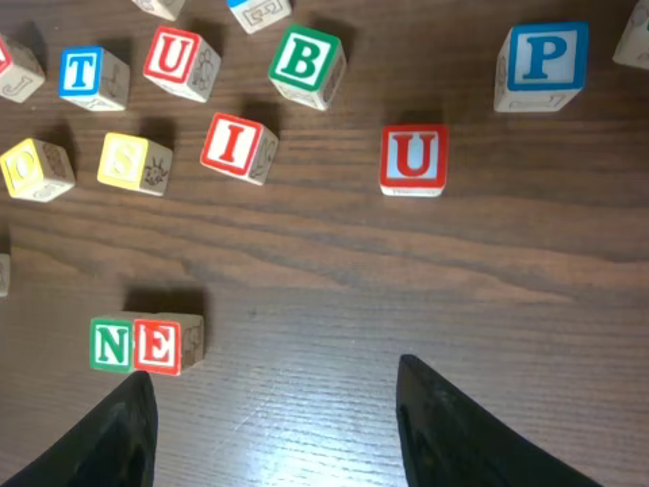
Operator: If a sideways scanning beam hits the red-edged cube seen at column 413, row 173 after the yellow cube seen at column 137, row 160, is it travelling toward the left or right? Format: JSON
Robot: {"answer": "right"}
Operator: Would turning the camera right swing it toward or away from the yellow cube seen at column 137, row 160? Format: JSON
Robot: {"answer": "away from"}
Operator: Which way would you flick the red-edged cube seen at column 413, row 173, left or right from the camera's view, to widen its gap to the block seen at column 545, row 48? Format: JSON
Robot: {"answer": "left"}
Operator: If a printed copy of the photo were rotated by 180 degrees twice, where would the block seen at column 545, row 48 be, right or left? Format: JSON
Robot: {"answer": "right"}
